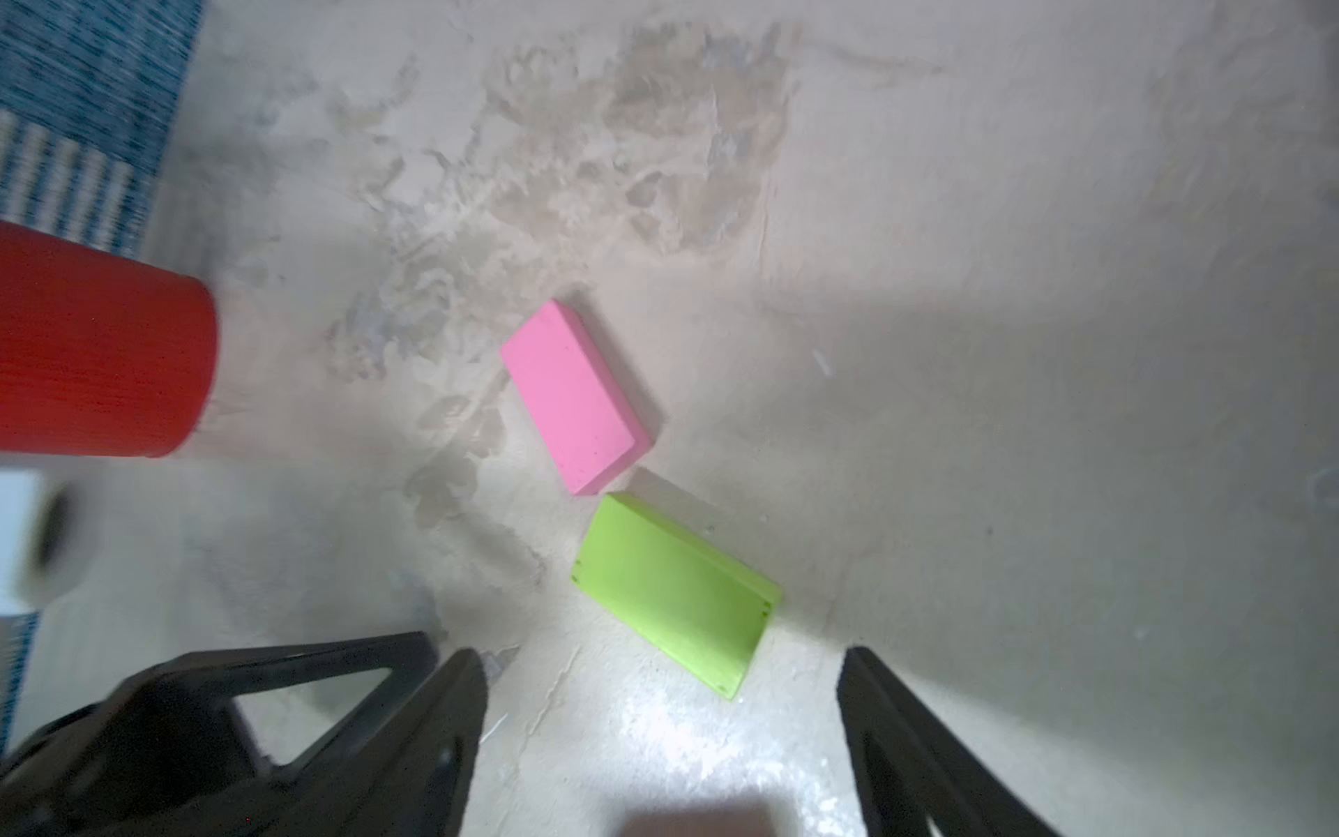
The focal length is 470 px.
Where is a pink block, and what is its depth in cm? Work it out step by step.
Position in the image: (577, 395)
Edges: (525, 323), (616, 475)
Size in pixels = sqrt((616 - 525)^2 + (475 - 323)^2) = 177 px
Real size: about 6.2 cm
Depth = focal length * real size / size in pixels = 470 * 6.2 / 177 = 16.5 cm
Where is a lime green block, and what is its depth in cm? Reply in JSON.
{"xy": [678, 590], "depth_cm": 13.9}
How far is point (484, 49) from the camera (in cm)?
21.7
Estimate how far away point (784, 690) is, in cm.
13.9
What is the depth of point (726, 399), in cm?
15.6
